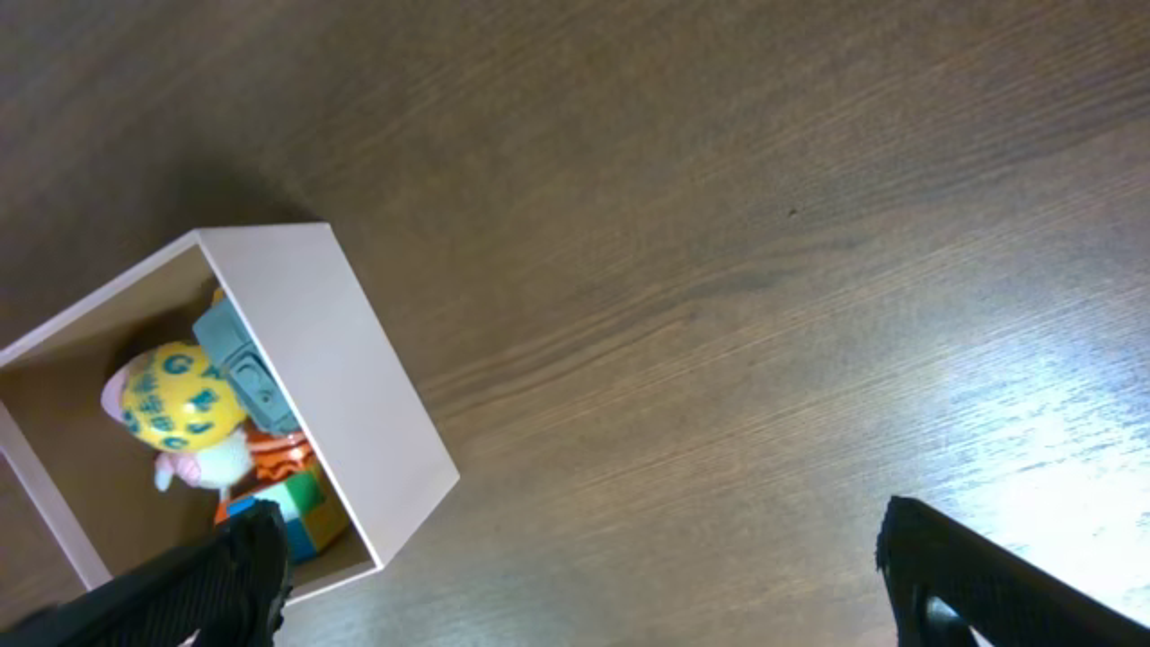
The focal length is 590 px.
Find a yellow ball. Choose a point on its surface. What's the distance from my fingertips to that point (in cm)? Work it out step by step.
Where the fingertips would meet: pixel (568, 535), depth ≈ 9.5 cm
Yellow ball: pixel (182, 403), depth ≈ 31.8 cm
Forward = object depth - fingertip depth = 31.8 - 9.5 = 22.3 cm
Right of the fingertips ≈ -21.3 cm
Down from the fingertips ≈ 1.0 cm
Straight-line distance = √(forward² + right² + down²) = √(22.3² + (-21.3)² + 1.0²) = 30.9 cm
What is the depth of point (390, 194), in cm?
35.9
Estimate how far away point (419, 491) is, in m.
0.34
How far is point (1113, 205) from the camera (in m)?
0.28
